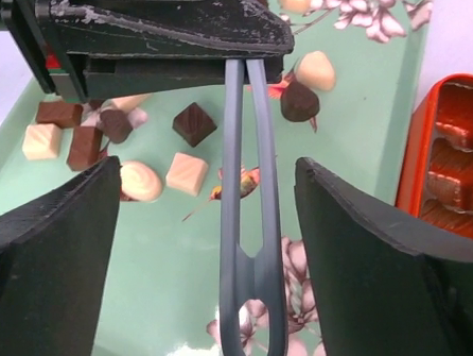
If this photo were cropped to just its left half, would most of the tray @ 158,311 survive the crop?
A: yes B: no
A
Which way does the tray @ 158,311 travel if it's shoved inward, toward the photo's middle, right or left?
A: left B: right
B
